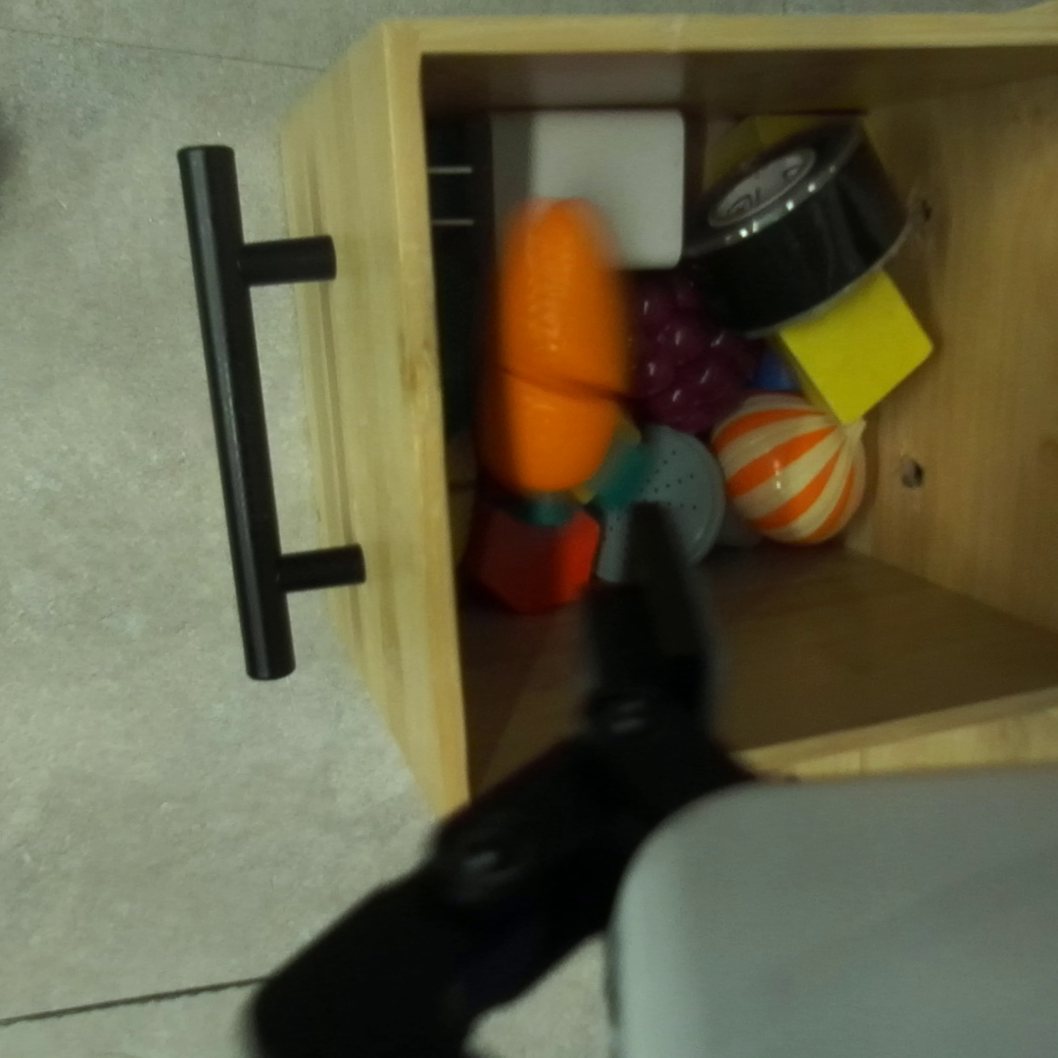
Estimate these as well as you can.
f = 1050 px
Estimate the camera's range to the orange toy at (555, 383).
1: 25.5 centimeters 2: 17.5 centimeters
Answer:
1
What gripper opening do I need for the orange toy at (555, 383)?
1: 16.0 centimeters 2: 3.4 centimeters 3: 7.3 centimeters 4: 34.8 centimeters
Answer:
2
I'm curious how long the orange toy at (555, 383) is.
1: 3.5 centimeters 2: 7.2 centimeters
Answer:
2
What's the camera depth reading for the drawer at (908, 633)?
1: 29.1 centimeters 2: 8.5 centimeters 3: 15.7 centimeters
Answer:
1
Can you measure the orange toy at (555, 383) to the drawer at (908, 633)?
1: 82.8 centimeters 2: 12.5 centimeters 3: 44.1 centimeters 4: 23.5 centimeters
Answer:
2
